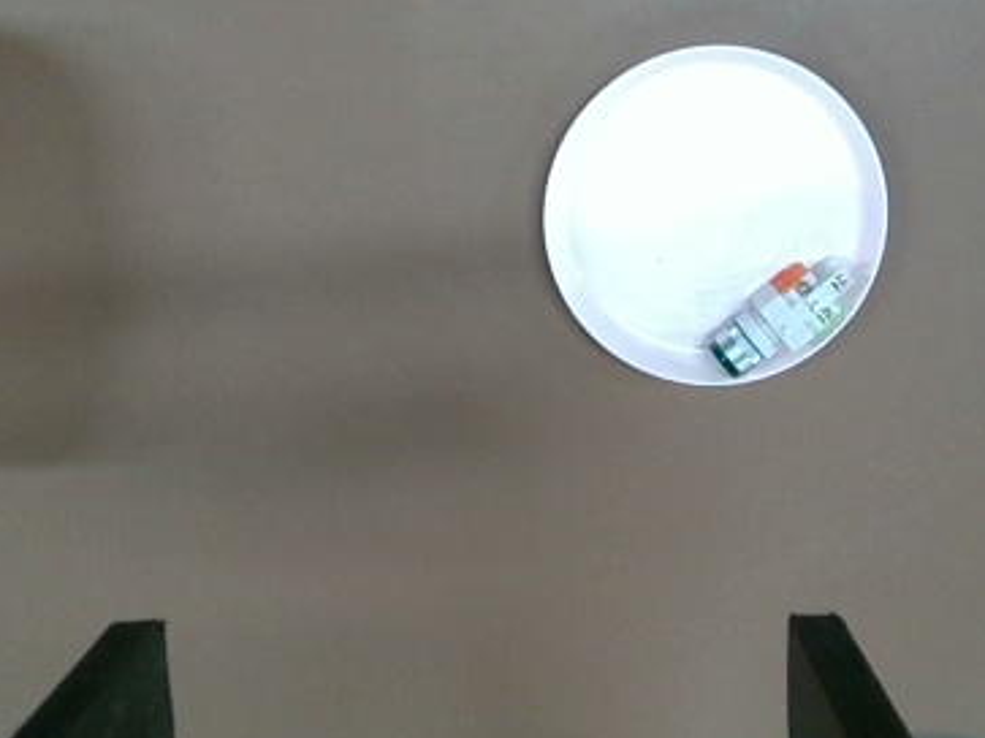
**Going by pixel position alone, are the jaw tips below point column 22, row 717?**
No.

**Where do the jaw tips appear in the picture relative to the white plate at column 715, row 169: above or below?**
In the picture, the jaw tips are below the white plate at column 715, row 169.

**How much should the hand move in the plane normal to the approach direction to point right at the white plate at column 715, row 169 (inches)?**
It's 4.1 inches to the right and 2.3 inches up in the gripper's frame.

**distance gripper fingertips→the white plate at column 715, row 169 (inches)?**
It's 17.2 inches.

